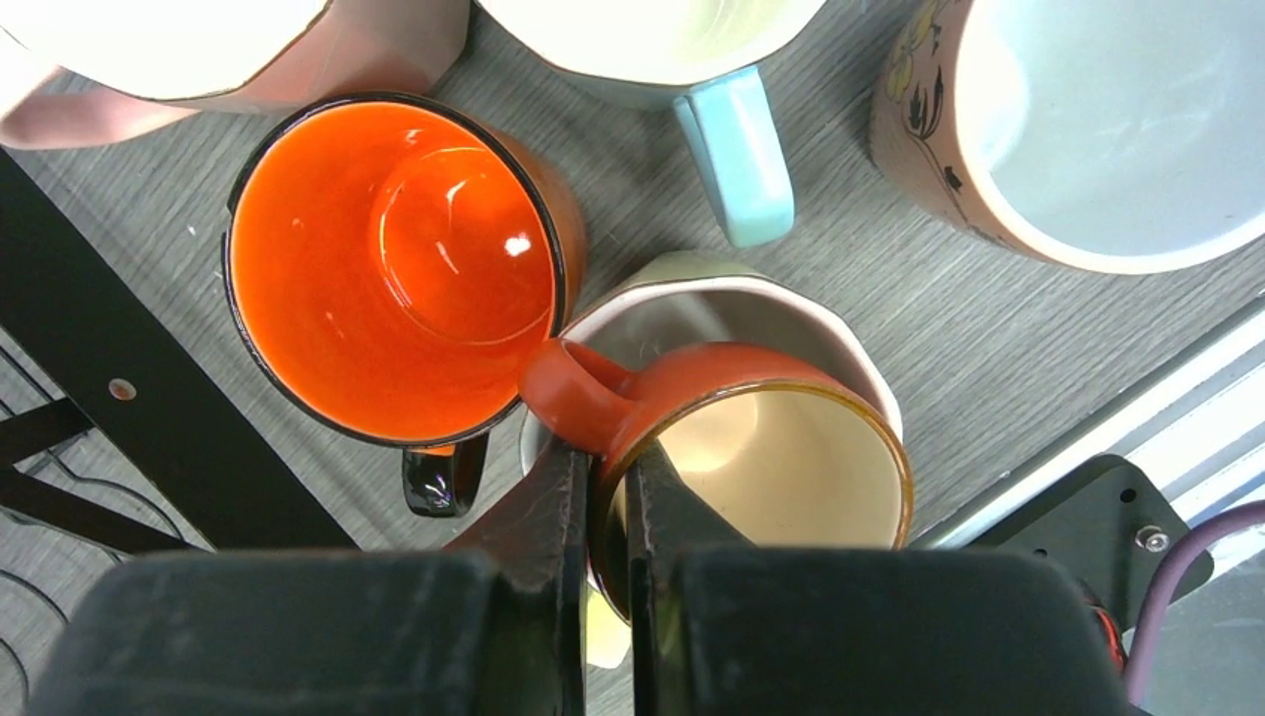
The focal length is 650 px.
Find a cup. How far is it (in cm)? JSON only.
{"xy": [406, 234], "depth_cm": 23.4}
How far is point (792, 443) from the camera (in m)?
0.15
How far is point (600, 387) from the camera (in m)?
0.12
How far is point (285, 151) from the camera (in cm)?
15.5
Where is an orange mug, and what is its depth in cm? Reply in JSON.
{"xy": [783, 448], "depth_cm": 15.2}
